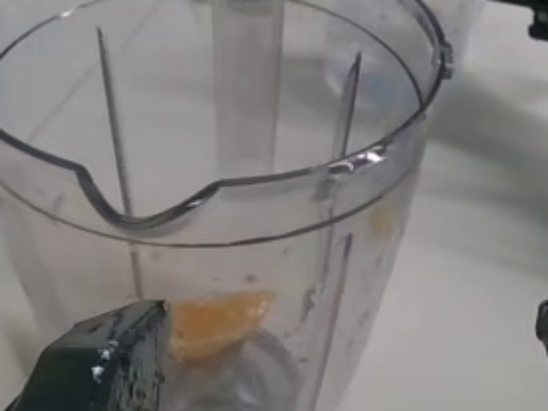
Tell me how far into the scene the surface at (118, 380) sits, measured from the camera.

2.9 in

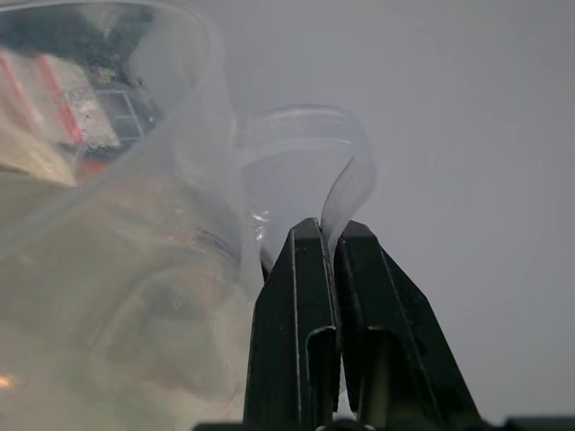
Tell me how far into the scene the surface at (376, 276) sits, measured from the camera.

2.7 in

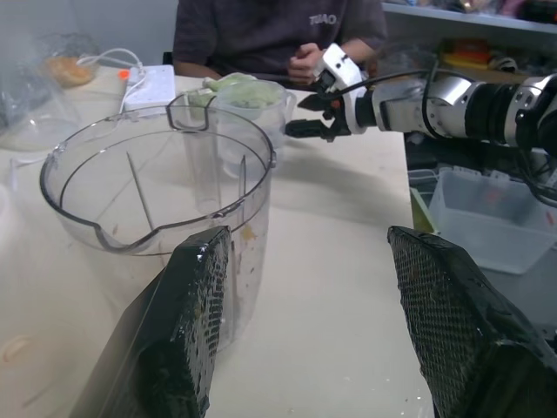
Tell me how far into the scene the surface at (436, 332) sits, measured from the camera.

2.9 in

